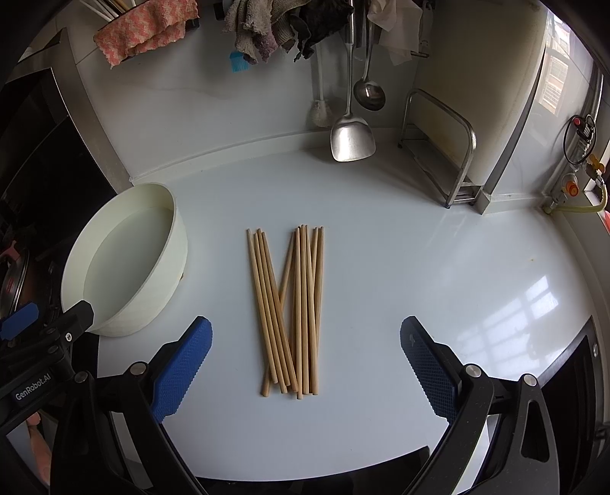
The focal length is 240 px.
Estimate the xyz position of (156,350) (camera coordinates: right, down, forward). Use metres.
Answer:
(-0.215, 0.133, 0.266)

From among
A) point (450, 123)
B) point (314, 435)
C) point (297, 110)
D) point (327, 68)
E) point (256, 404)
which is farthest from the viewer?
point (297, 110)

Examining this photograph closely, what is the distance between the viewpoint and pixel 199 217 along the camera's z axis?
400 millimetres

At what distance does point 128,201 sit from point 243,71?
343mm

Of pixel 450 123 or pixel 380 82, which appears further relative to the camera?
pixel 380 82

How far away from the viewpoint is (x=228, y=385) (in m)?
0.24

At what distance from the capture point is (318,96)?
40.3 cm

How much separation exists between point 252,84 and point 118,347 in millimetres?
527

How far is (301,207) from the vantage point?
15.53 inches

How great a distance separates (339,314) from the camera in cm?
28.8

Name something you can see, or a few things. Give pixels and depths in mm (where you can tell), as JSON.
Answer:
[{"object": "metal rack", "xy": [446, 152], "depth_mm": 363}, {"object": "empty basin", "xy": [167, 236]}, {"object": "metal spatula", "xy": [351, 140], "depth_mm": 410}]

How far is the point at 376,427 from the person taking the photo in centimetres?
20.7

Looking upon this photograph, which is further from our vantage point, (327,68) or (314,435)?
(327,68)

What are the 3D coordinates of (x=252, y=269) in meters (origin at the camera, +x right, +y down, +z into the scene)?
(-0.078, 0.017, 0.332)

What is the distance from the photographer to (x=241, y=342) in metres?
0.28

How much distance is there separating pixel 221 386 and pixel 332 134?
17.82 inches

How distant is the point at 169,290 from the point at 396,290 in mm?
317

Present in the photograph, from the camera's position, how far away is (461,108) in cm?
26.9
